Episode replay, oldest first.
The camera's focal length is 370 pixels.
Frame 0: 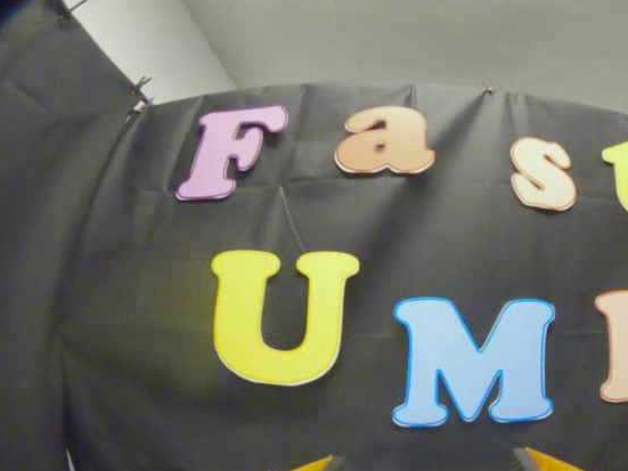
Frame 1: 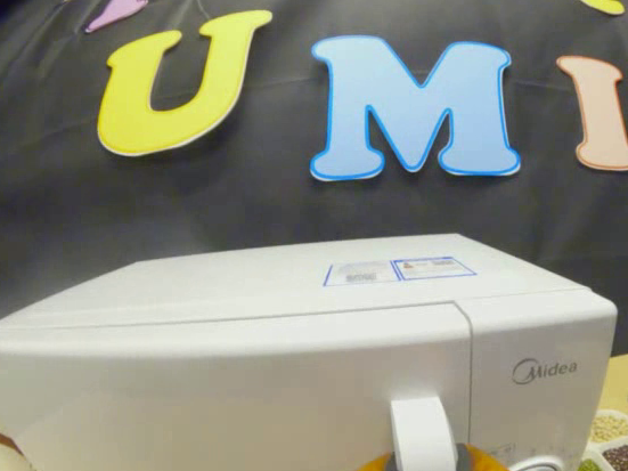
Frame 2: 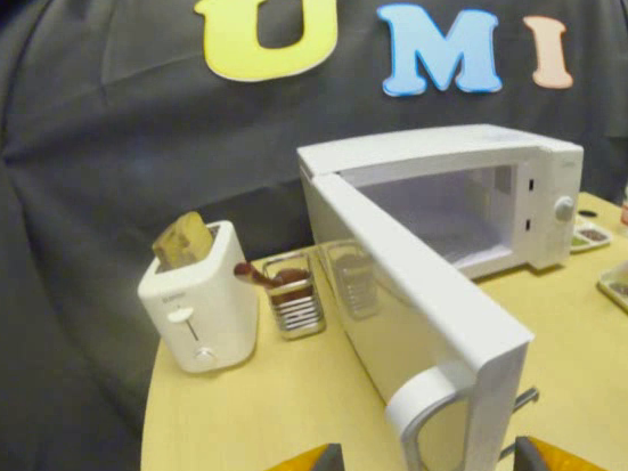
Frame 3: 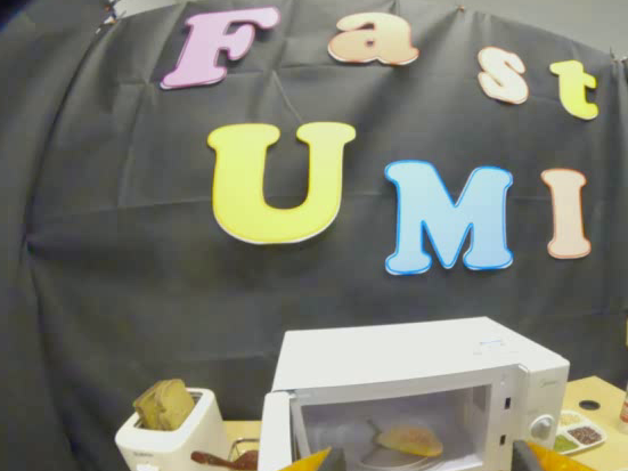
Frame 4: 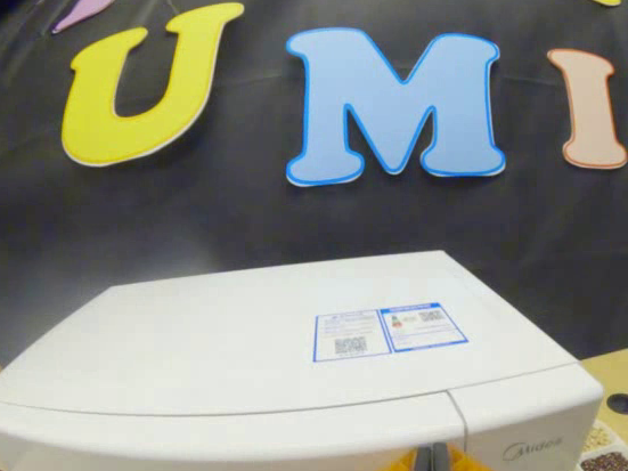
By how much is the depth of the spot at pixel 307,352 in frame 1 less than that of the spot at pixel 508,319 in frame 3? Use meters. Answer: 0.751 metres
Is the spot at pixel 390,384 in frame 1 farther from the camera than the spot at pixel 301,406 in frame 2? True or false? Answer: false
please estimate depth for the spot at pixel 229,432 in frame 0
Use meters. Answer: ~0.695 metres
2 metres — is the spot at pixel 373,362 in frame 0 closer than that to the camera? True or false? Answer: true
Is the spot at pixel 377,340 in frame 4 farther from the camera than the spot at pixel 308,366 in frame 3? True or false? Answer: false
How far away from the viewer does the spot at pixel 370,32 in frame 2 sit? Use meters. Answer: ~0.756 metres
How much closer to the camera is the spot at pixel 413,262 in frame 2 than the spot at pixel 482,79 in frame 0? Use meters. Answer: 1.811 metres
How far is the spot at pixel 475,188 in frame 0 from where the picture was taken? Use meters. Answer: ~0.812 metres
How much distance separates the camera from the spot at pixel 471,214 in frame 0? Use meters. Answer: ~0.782 metres
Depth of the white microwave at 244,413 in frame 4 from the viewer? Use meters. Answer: ~0.151 metres
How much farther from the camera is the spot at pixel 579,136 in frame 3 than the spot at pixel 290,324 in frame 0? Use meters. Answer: 0.128 metres
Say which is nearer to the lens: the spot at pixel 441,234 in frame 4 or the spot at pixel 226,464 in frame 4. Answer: the spot at pixel 226,464 in frame 4
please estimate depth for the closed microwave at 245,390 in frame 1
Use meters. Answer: ~0.133 metres
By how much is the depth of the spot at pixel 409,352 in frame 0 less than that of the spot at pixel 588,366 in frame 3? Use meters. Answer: 0.136 metres
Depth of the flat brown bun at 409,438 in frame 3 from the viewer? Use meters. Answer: ~0.536 metres
